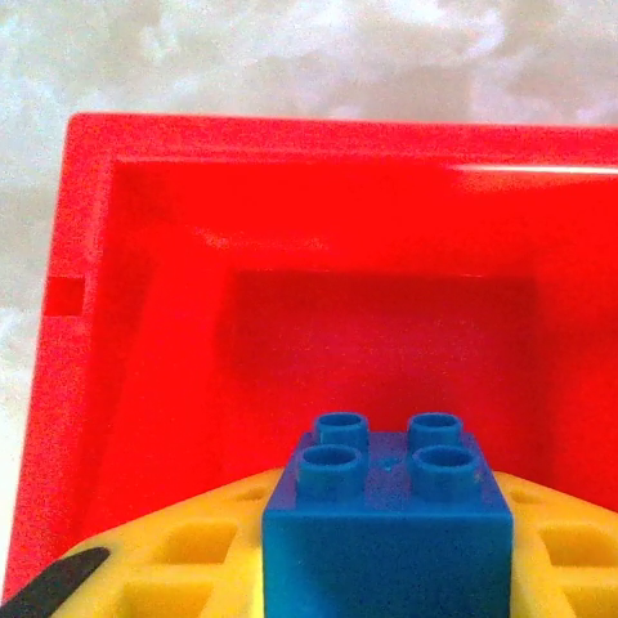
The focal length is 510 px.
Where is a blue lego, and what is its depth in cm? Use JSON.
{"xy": [386, 524], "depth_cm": 6.4}
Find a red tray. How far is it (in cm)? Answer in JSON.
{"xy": [258, 276], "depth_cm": 16.4}
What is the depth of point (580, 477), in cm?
12.8
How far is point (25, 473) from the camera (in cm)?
8.2
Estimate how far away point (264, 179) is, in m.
0.10
